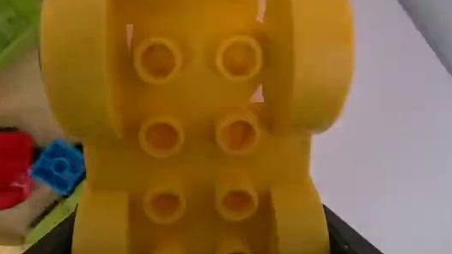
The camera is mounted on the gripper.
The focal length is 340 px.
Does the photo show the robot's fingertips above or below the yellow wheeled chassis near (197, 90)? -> The robot's fingertips appear below the yellow wheeled chassis near (197, 90) in the photo.
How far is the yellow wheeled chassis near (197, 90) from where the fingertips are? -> 43mm in a straight line.
